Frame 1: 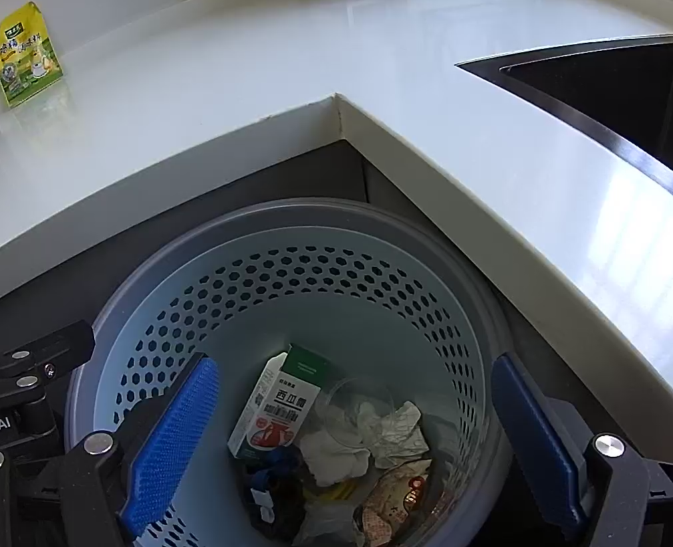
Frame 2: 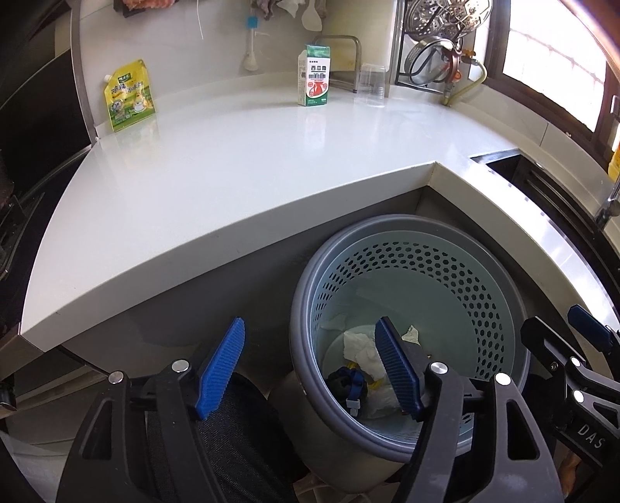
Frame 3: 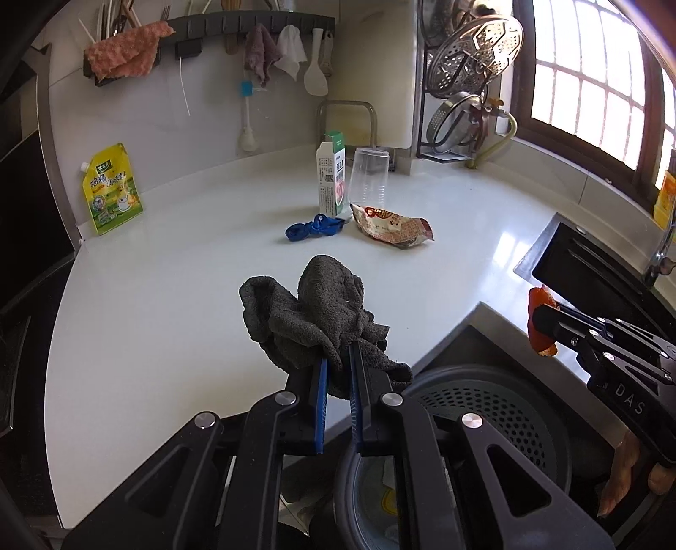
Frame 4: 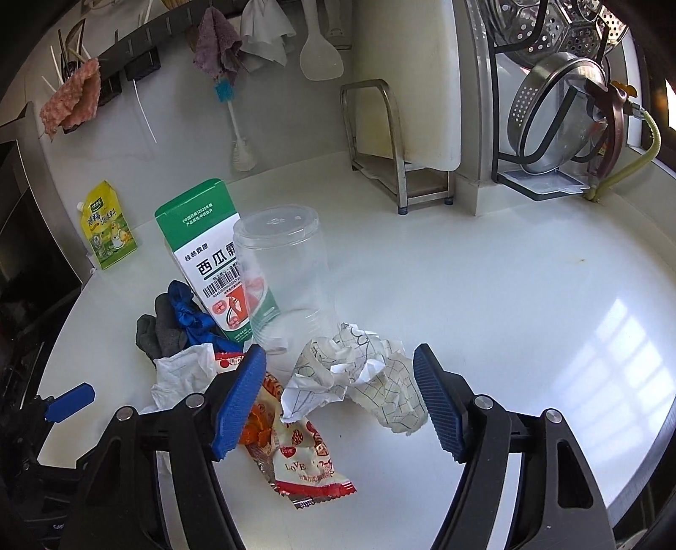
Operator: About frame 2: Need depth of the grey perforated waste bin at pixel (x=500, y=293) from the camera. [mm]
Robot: About 225 millimeters.
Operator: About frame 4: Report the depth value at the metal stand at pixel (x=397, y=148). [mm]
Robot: It's roughly 252 millimeters from the lens.
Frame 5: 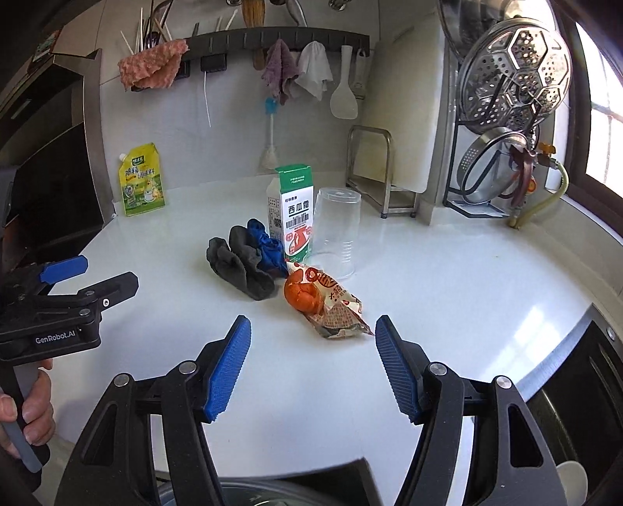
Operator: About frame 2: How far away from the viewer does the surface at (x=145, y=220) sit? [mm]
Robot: Around 160 millimeters.
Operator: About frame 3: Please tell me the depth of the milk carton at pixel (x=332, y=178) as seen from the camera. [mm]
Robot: I'd say 336 millimeters.
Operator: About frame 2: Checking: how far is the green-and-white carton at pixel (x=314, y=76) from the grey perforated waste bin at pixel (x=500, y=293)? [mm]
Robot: Straight line: 449 millimeters.
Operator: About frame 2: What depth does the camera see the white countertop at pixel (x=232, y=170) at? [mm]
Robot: 207 millimeters, roughly.
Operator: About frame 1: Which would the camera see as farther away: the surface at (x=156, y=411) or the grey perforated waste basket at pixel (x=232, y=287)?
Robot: The grey perforated waste basket at pixel (x=232, y=287) sits farther back.
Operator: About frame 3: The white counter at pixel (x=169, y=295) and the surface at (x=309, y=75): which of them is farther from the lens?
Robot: The surface at (x=309, y=75) is the more distant one.
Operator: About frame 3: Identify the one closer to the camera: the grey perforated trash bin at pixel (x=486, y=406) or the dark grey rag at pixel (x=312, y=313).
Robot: The dark grey rag is closest.
